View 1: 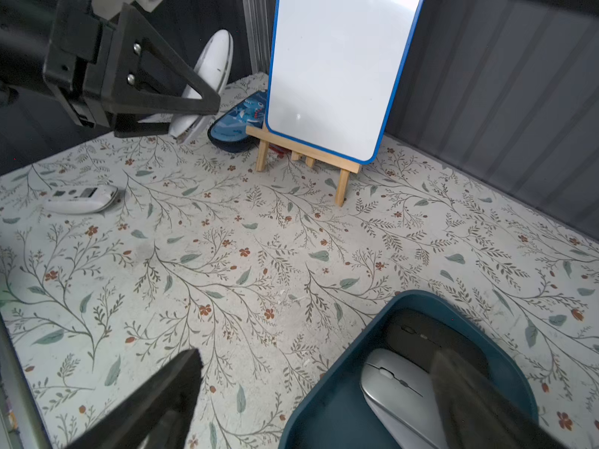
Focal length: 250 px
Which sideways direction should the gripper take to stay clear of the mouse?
left
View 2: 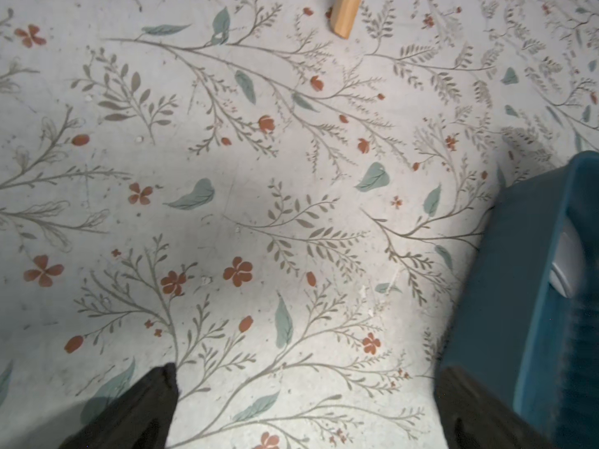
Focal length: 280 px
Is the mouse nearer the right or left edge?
right
